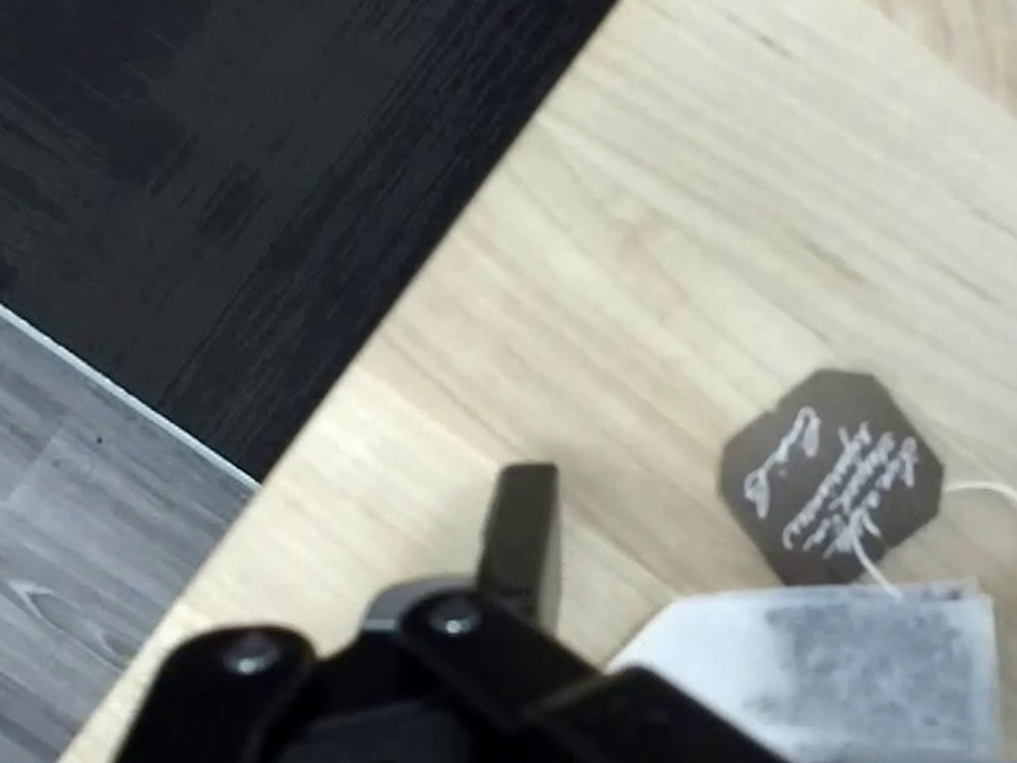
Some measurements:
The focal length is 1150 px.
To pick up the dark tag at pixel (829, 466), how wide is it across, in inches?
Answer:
About 1.1 inches
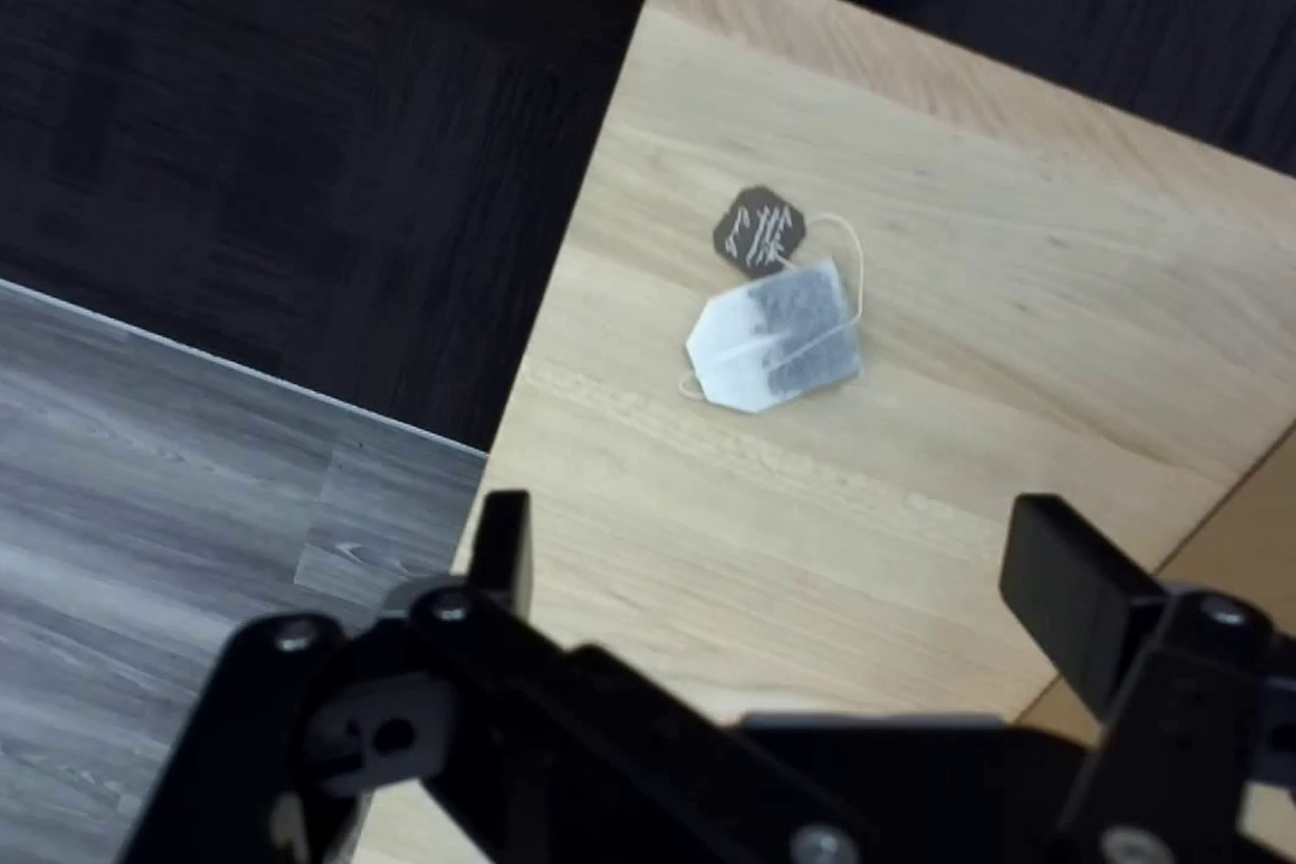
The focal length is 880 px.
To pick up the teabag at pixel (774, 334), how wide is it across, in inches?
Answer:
About 2.3 inches
